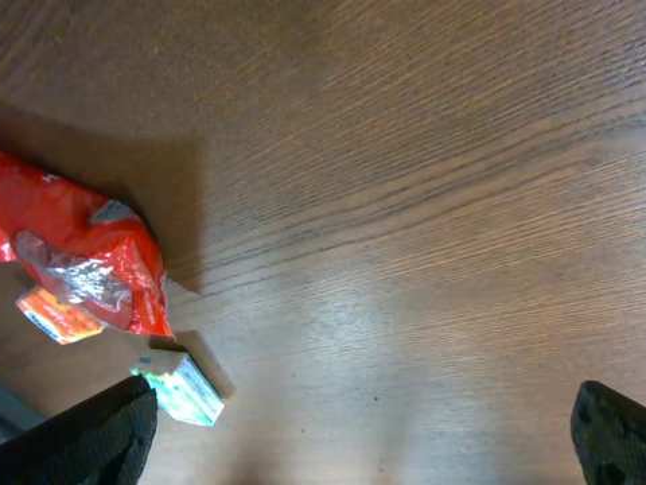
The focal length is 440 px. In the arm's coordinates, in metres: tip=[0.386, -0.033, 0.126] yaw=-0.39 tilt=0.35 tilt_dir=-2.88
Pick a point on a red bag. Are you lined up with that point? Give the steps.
Red bag: pixel (53, 227)
Spot straight below the gripper: (446, 151)
Error right in the image ≈ -0.223 m
Error up in the image ≈ -0.062 m
Image right, in the arm's axes = (cos(yaw), sin(yaw)) = (cos(-0.39), sin(-0.39)) = (0.925, -0.380)
Image up, in the arm's axes = (-sin(yaw), cos(yaw)) = (0.380, 0.925)
Move = error right · image right + error up · image up = -0.223 · (0.925, -0.380) + (-0.062) · (0.380, 0.925) = (-0.230, 0.027) m
Target = tip + move = (0.386, -0.033) + (-0.230, 0.027) = (0.156, -0.006) m
Length of the move = √((-0.230)² + 0.027²) = 0.232 m
Lined up (within 0.02 m)? 0.232 ≥ 0.02, so no
